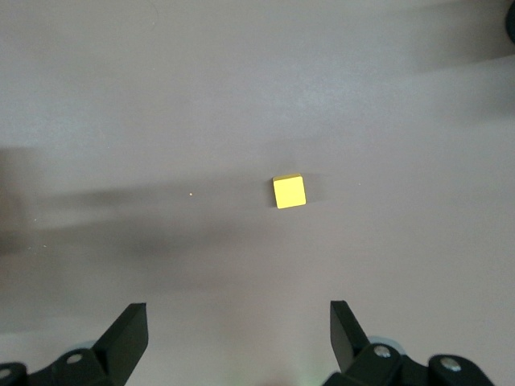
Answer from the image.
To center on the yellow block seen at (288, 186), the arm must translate right.
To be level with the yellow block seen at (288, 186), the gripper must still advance 37.4 cm.
